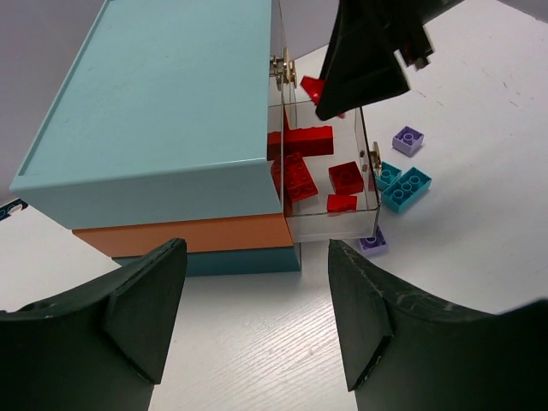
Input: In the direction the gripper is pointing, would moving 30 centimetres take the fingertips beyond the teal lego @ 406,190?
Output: yes
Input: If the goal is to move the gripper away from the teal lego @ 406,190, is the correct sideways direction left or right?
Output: left
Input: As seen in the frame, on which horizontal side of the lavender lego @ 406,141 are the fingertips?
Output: left
